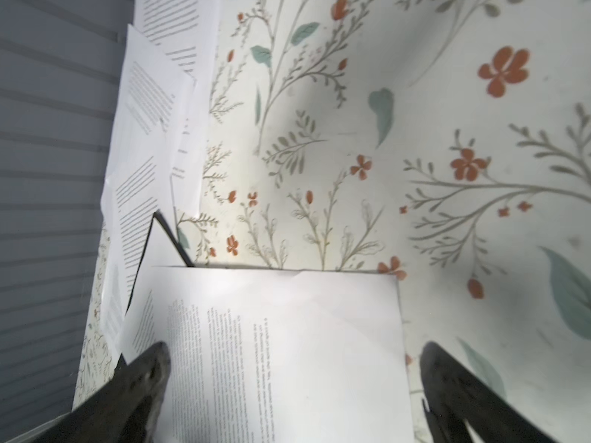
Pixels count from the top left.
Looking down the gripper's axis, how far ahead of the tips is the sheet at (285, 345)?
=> ~5.9 centimetres.
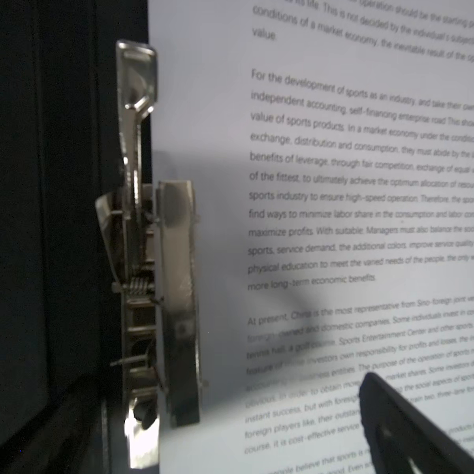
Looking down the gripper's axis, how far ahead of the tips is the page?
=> ~5.2 centimetres.
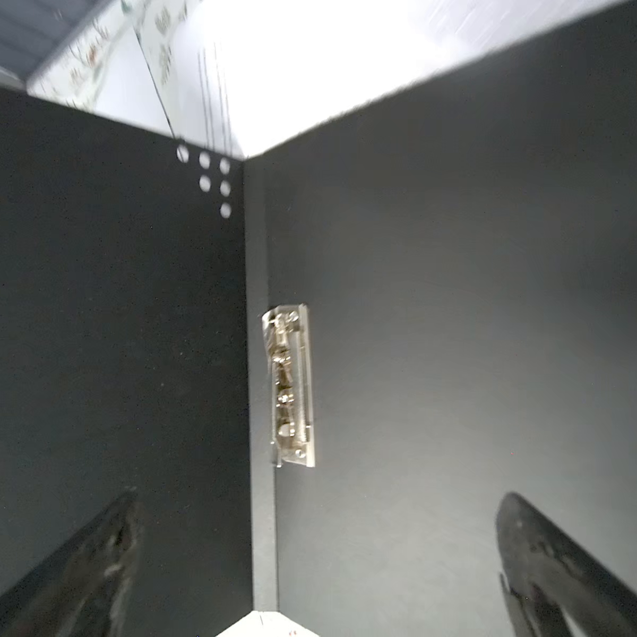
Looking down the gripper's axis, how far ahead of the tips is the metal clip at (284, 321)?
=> ~15.3 centimetres.
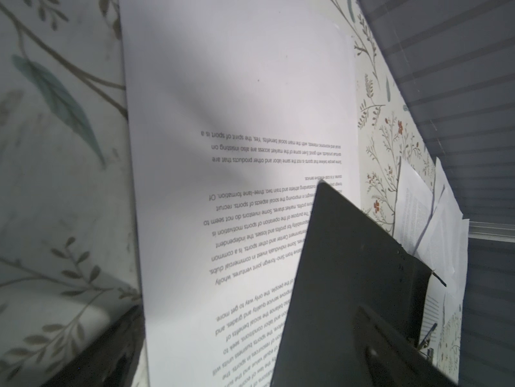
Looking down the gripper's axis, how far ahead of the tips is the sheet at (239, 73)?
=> ~8.7 centimetres.
